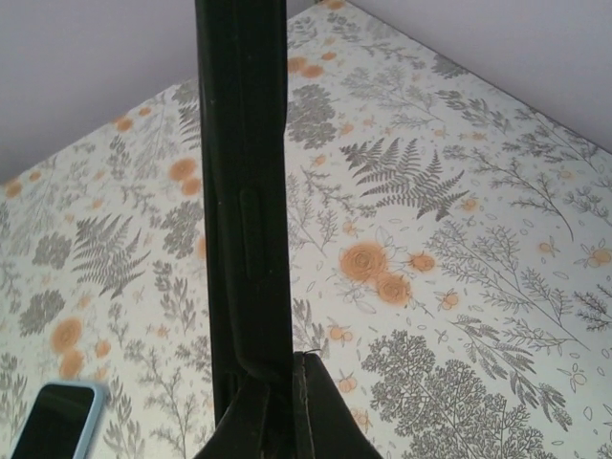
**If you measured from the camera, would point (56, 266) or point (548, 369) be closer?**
point (548, 369)

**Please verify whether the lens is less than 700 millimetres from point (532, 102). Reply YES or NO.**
YES

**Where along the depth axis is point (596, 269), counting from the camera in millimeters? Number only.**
363

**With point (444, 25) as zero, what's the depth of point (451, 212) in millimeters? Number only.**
-124

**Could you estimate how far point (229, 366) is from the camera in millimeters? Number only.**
81

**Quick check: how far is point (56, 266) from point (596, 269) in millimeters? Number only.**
587

